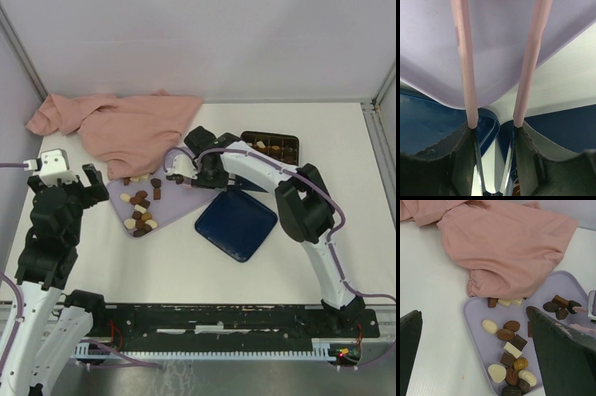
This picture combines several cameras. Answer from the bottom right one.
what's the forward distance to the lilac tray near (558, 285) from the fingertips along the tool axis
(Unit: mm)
Approximately 238mm
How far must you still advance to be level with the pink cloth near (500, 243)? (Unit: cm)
Approximately 31.1cm
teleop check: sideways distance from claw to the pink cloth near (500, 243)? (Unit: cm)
Right: 5.8cm
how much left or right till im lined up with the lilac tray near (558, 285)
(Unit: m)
Right: 0.207m
